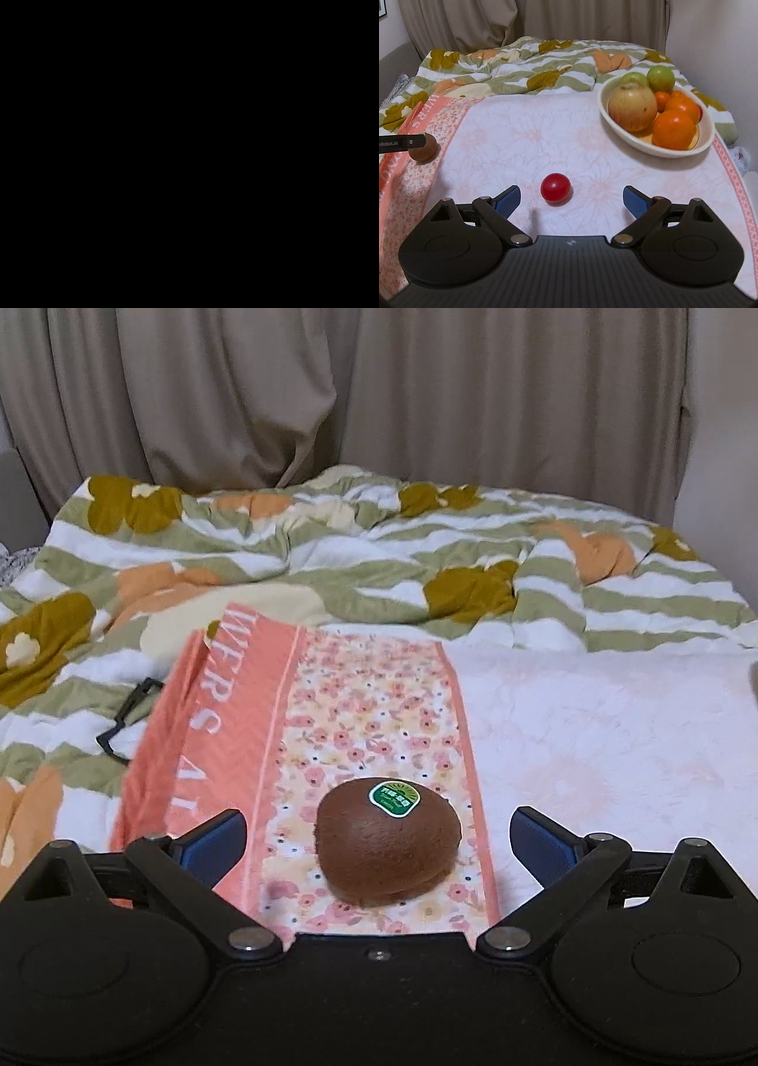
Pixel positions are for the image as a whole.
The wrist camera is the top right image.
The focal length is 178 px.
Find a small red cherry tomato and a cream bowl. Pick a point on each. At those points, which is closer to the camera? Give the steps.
Small red cherry tomato: pixel (555, 188), depth ≈ 17.9 cm
Cream bowl: pixel (628, 140), depth ≈ 21.1 cm
Compare the depths: 17.9 < 21.1
Closer to the camera: small red cherry tomato
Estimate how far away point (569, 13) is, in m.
1.054
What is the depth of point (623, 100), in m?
0.215
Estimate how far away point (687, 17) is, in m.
0.689
